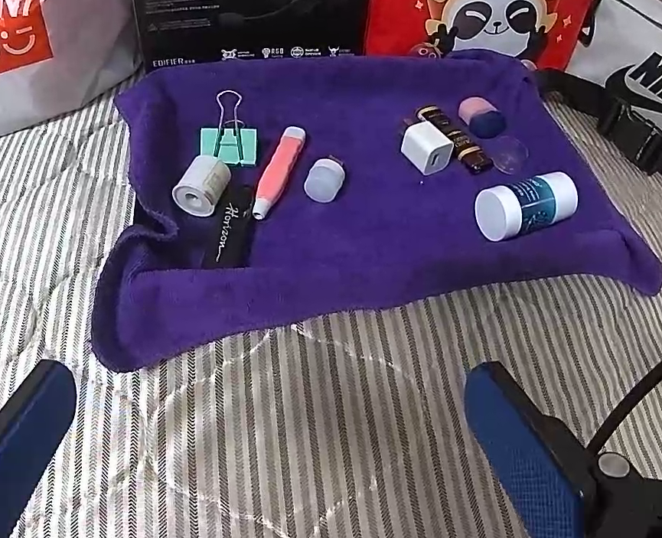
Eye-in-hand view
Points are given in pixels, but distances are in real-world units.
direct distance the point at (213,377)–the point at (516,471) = 7.5 inches.
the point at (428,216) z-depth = 12.7 inches.
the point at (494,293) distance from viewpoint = 11.7 inches.
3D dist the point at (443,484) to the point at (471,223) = 7.0 inches.
